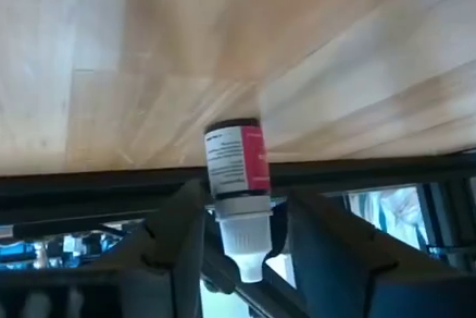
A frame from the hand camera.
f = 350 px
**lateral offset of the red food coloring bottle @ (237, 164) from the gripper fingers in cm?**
0.4 cm left

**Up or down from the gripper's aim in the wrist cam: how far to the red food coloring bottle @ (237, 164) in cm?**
1.1 cm up

